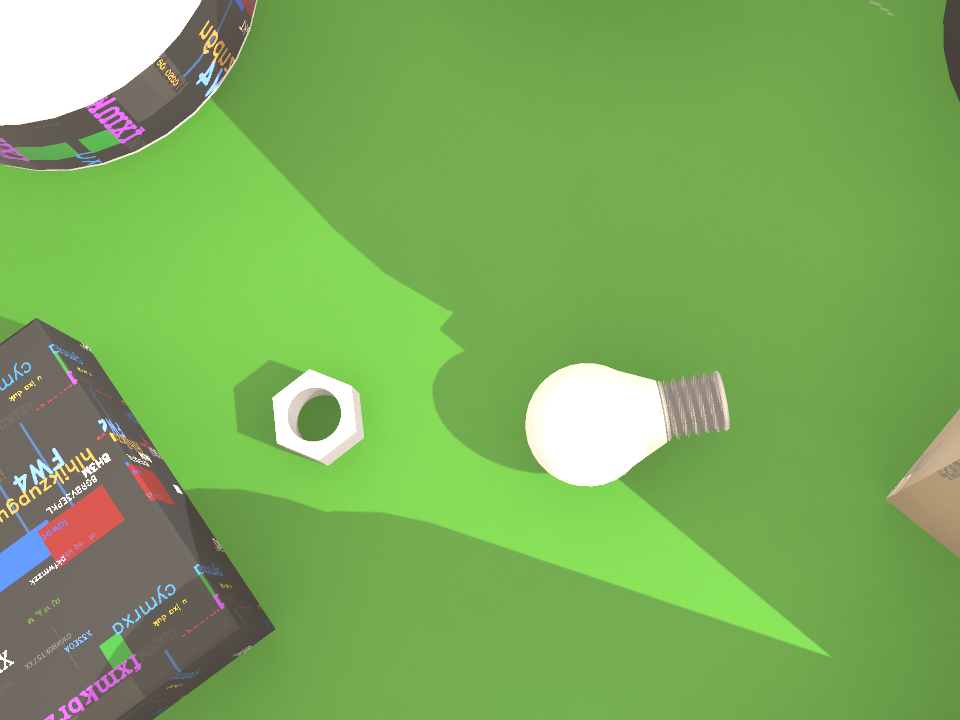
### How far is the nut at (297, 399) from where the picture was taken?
The camera is 269 millimeters from the nut at (297, 399).

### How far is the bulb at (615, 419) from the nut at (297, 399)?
66 millimeters

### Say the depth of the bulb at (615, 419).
Approximately 246 millimeters.

